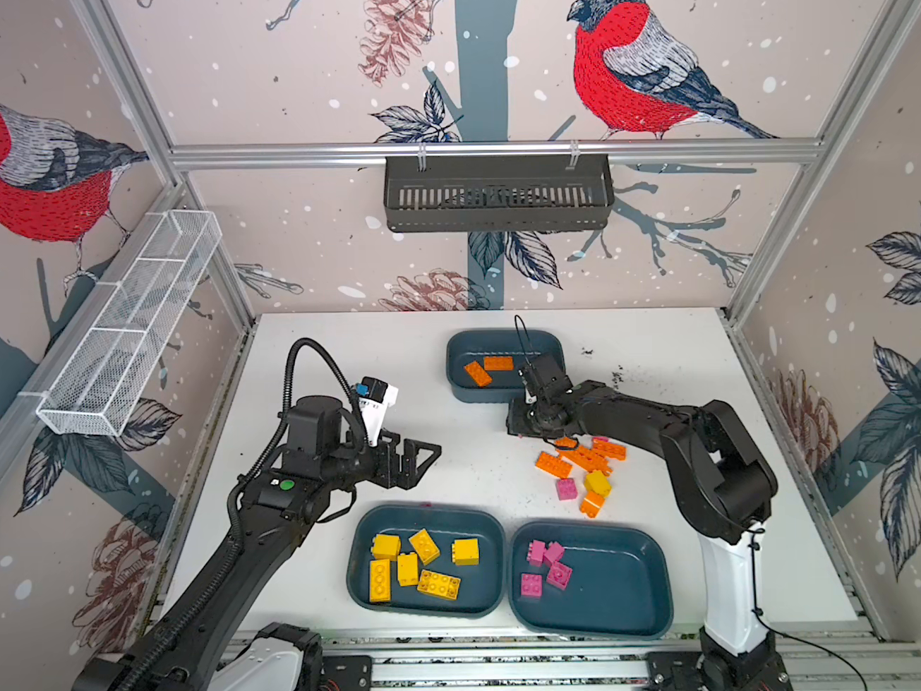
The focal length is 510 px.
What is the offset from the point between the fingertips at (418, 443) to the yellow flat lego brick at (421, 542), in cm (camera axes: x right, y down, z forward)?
-0.1, 18.2, 7.7
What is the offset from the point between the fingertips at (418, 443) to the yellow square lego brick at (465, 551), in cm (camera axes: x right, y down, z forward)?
7.4, 18.8, 5.3
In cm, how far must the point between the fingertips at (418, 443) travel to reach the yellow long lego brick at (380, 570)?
23.5
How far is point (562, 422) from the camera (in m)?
0.761
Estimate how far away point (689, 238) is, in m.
1.141
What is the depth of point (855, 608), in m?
0.823
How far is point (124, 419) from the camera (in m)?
0.685
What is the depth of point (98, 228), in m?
0.816
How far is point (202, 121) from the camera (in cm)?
93.4
